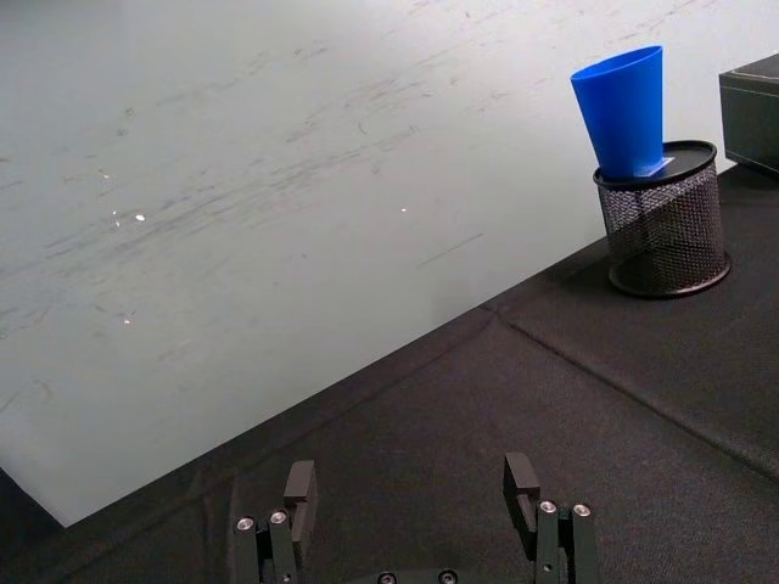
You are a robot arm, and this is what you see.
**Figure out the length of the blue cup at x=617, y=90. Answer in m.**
0.09

